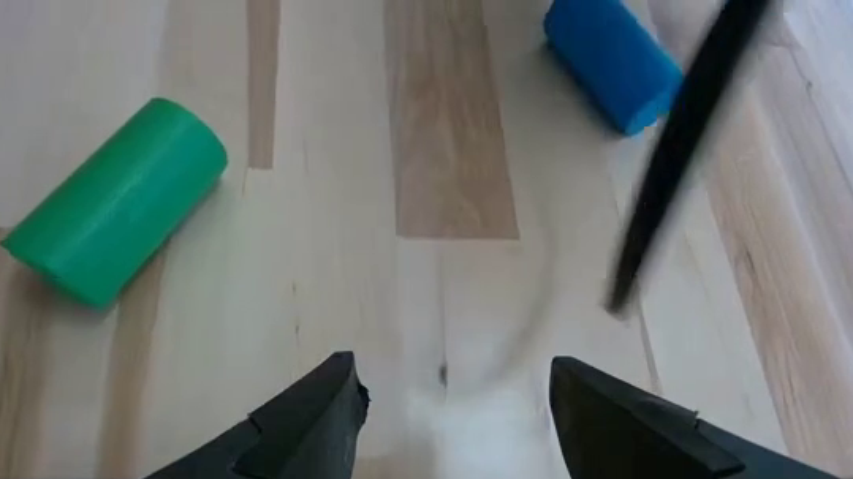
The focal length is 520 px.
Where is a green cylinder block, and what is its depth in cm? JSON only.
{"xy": [119, 199], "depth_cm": 14.3}
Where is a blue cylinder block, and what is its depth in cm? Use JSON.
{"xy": [610, 59], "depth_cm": 20.4}
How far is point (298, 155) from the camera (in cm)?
18.7
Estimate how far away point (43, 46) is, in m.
0.186
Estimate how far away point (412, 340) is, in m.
0.169
